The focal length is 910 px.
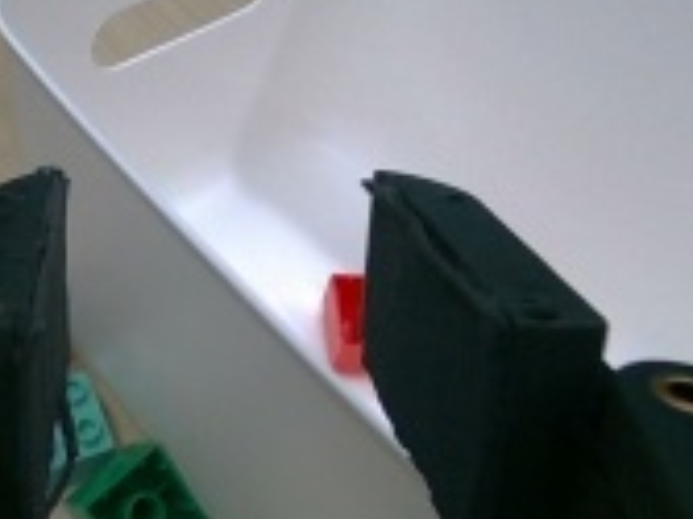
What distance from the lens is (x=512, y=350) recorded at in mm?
76

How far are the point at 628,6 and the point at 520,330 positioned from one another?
0.257 meters

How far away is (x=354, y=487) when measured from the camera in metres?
0.198

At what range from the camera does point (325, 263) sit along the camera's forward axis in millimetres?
383

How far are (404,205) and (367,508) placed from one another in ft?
0.385

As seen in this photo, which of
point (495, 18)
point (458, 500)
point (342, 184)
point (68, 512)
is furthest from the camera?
point (342, 184)

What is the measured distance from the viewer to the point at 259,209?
394 mm

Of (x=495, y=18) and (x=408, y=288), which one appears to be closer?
(x=408, y=288)

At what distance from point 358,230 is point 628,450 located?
324 millimetres

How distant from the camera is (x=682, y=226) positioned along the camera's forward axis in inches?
13.08

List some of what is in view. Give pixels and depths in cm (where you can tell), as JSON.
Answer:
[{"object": "bin wall", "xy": [591, 80], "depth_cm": 32.8}, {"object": "red brick", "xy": [342, 317]}]

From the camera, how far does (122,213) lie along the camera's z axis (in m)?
0.219

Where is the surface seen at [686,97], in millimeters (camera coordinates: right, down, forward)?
(103, -52, 309)

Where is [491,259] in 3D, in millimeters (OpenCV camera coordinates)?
(12, 0, 86)

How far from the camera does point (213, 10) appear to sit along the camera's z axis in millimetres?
488

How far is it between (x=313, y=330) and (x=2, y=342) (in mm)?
295

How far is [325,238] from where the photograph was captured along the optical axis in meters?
0.391

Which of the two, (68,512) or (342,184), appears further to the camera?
(342,184)
